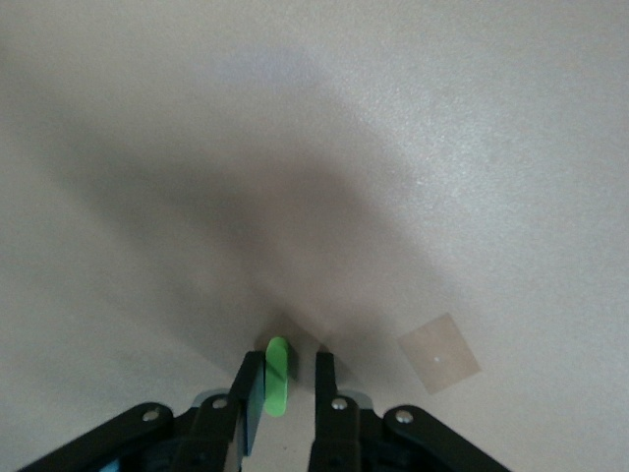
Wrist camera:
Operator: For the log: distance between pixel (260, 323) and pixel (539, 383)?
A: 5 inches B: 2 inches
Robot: A
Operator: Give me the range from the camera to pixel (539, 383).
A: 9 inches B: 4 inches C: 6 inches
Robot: C
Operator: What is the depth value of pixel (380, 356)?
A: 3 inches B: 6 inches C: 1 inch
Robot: B
